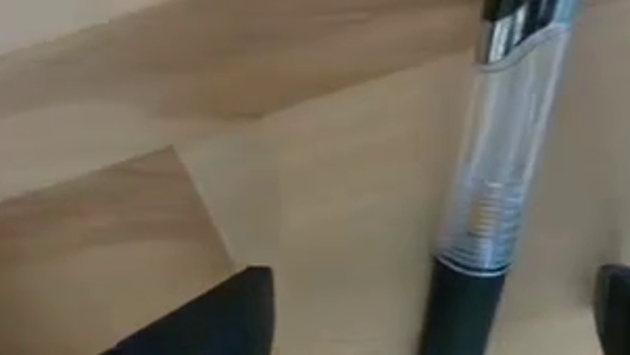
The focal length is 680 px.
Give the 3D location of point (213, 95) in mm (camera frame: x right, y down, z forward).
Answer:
(-15, -12, 101)

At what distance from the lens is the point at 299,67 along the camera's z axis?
0.098 meters

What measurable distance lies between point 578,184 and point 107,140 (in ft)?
0.238

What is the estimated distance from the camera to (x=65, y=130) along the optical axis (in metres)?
0.107

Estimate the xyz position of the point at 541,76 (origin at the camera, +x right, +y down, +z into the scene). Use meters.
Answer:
(0.030, -0.013, 0.087)

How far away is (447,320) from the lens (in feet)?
0.351

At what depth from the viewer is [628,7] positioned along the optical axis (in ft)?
0.290

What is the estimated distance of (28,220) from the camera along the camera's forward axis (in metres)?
0.115

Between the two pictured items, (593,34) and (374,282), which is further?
(374,282)

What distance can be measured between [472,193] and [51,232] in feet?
0.229

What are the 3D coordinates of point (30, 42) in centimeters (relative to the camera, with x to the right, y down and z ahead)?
(-4.2, -2.0, 10.1)

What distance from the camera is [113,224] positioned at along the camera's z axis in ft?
0.372

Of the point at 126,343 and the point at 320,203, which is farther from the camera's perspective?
the point at 320,203

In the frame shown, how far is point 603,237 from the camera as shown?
0.339 ft

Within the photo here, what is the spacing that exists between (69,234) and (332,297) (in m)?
0.045

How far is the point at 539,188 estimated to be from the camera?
10.1 centimetres

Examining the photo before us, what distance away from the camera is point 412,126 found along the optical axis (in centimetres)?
9.9

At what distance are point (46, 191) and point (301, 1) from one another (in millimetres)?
53

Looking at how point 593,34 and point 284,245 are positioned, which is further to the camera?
point 284,245

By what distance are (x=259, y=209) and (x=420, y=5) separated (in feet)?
0.133
